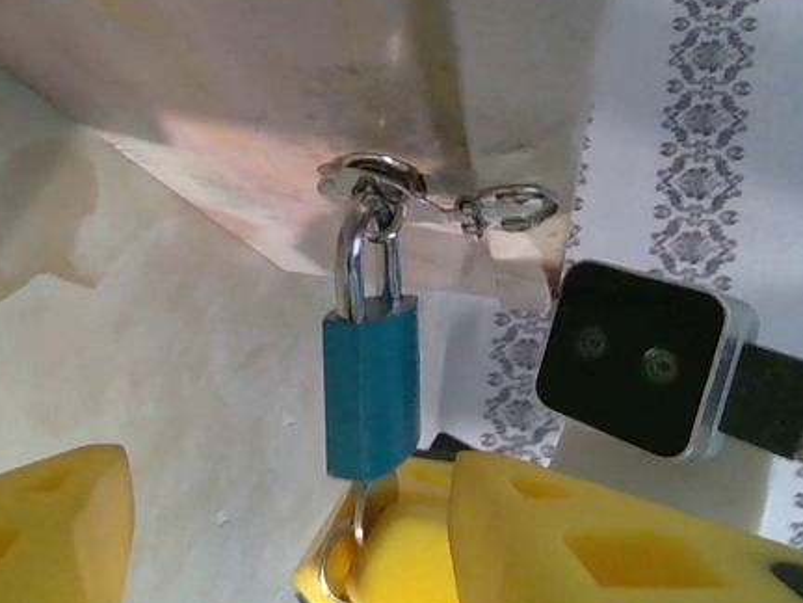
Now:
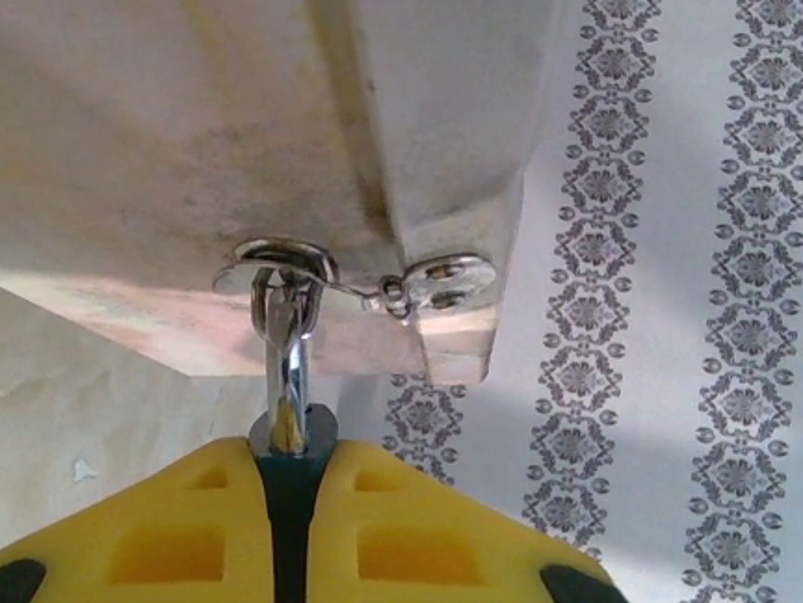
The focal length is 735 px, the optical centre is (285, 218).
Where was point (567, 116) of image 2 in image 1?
[667, 50]
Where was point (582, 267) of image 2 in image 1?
[686, 201]
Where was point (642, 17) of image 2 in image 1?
out of view
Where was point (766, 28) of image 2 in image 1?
out of view
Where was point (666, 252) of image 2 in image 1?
[774, 182]
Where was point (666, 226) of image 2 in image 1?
[774, 156]
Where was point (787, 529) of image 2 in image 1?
out of view
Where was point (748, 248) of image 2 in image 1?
out of view
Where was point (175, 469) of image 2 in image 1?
moved
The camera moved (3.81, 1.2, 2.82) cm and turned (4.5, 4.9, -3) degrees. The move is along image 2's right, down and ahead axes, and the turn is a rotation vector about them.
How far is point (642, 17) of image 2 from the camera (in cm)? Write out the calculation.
Same point in image 1: out of view, so can't triangulate
Depth ≈ 69.5 cm
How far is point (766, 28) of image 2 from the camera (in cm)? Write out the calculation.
Same point in image 1: out of view, so can't triangulate
Depth ≈ 66.5 cm
